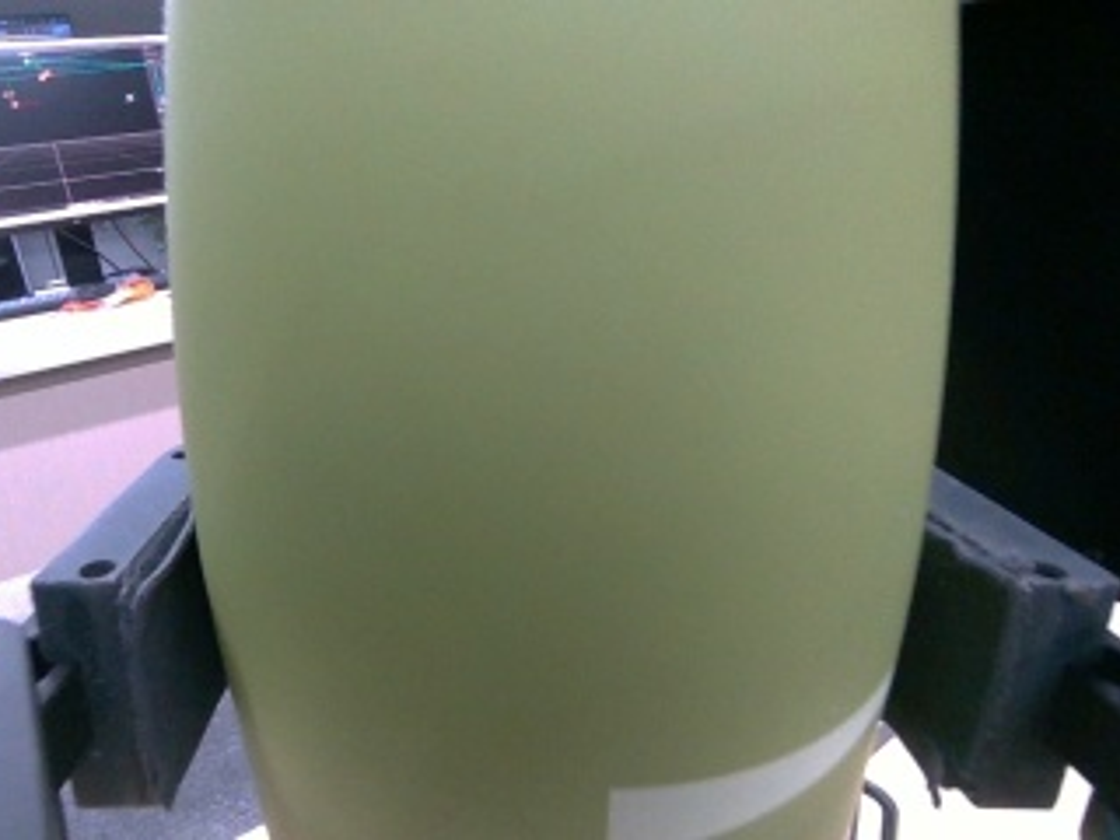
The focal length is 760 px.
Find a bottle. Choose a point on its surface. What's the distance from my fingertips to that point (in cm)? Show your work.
Where the fingertips would meet: pixel (537, 463), depth ≈ 11.2 cm
Bottle: pixel (551, 421), depth ≈ 5.1 cm
Forward = object depth - fingertip depth = 5.1 - 11.2 = -6.1 cm
Right of the fingertips ≈ -0.5 cm
Down from the fingertips ≈ -0.6 cm
Total distance = √(forward² + right² + down²) = √((-6.1)² + (-0.5)² + (-0.6)²) = 6.1 cm
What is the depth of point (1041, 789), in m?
0.072
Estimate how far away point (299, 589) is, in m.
0.061
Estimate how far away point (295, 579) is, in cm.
6.1
